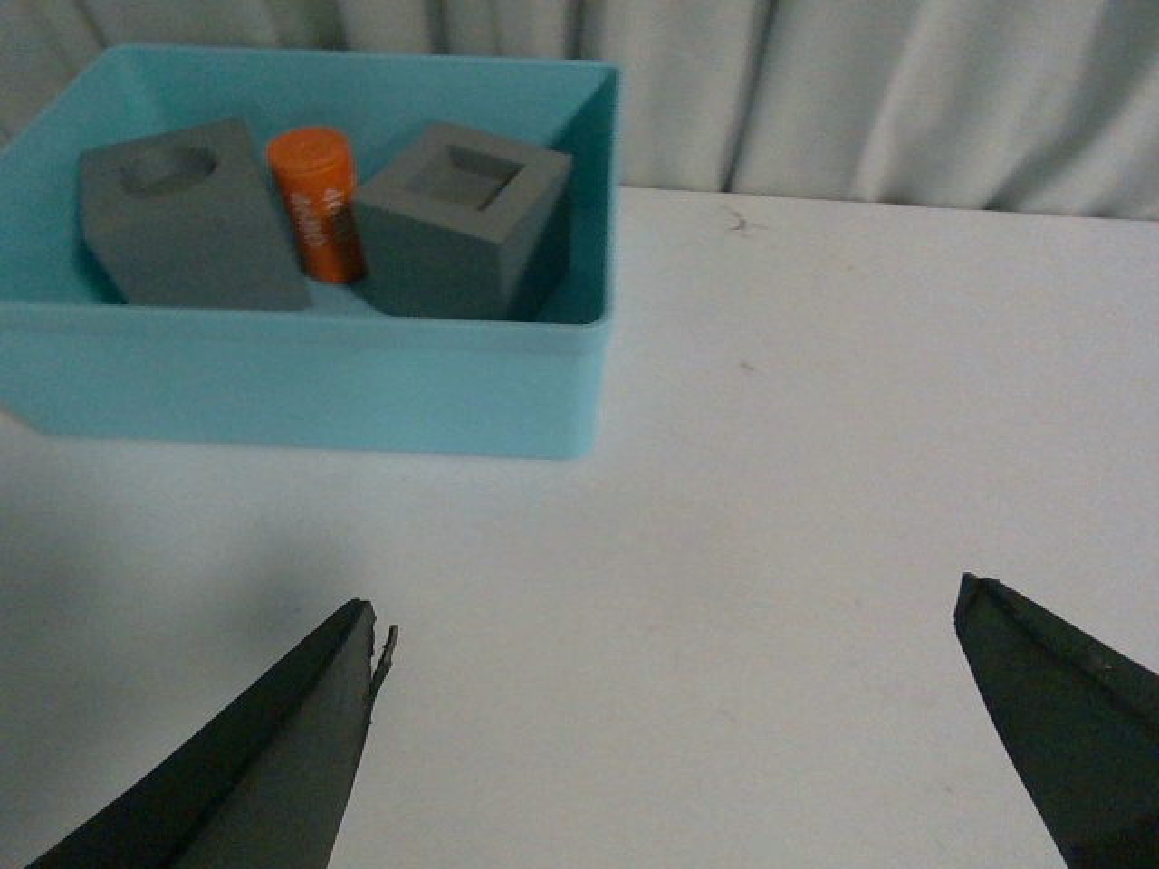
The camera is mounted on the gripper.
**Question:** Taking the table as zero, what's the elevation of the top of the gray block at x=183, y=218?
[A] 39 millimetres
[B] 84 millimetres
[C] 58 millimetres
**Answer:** [B] 84 millimetres

